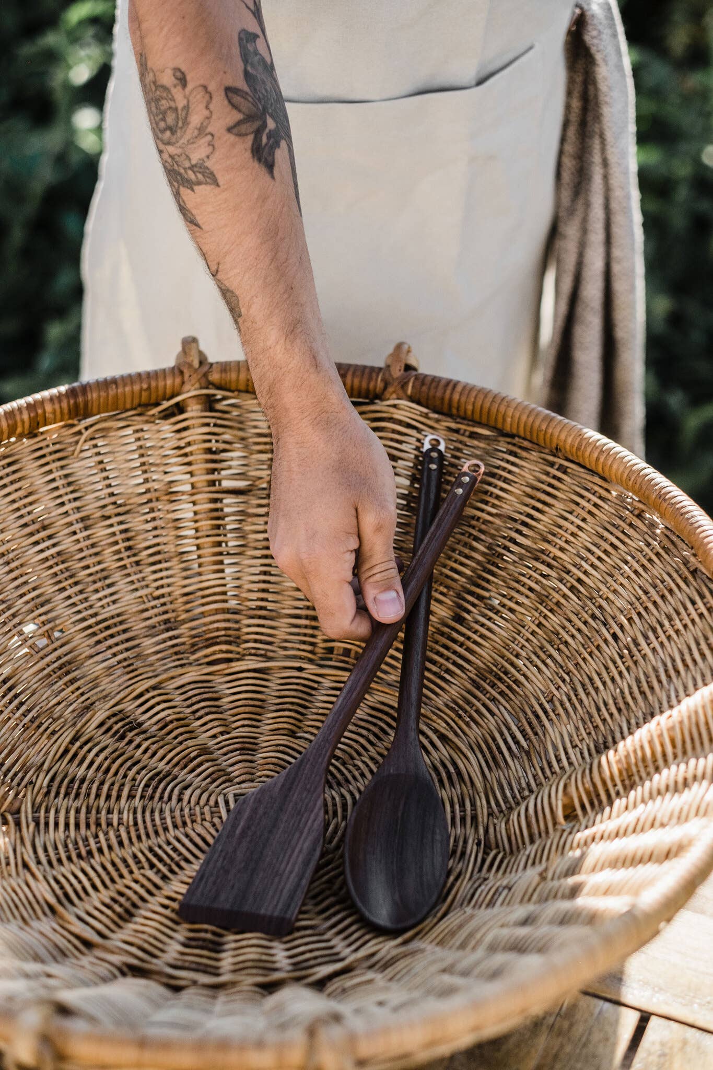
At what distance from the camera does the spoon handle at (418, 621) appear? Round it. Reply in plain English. About 96 cm from the camera.
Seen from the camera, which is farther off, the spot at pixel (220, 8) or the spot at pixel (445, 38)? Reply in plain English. My answer is the spot at pixel (445, 38).
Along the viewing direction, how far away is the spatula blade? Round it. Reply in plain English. About 85 cm.
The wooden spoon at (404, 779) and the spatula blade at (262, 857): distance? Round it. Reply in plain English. 11 cm
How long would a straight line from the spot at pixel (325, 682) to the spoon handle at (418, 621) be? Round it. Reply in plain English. ~11 cm
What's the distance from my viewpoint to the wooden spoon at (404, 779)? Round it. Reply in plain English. Close to 91 cm.
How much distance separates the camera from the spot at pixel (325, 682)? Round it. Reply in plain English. 104 cm, roughly.
